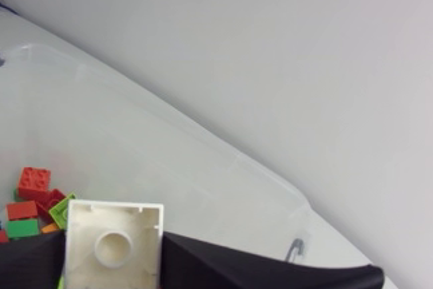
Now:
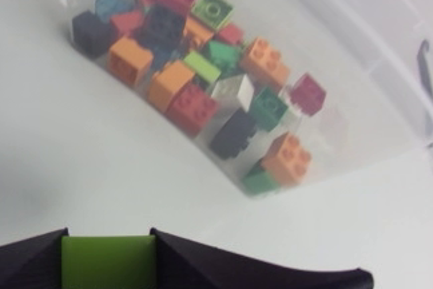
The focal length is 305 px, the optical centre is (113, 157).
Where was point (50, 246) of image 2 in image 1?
on the gripper
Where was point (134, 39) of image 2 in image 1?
out of view
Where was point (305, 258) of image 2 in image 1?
out of view
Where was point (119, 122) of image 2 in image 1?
out of view
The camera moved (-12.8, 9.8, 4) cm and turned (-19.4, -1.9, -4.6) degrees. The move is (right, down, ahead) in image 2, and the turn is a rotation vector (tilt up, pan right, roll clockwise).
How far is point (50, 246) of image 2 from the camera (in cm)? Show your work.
In image 1: it moves with the camera, so can't triangulate
Depth ≈ 7.8 cm
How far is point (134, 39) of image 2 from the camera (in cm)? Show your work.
In image 1: out of view, so can't triangulate
Depth ≈ 20.4 cm
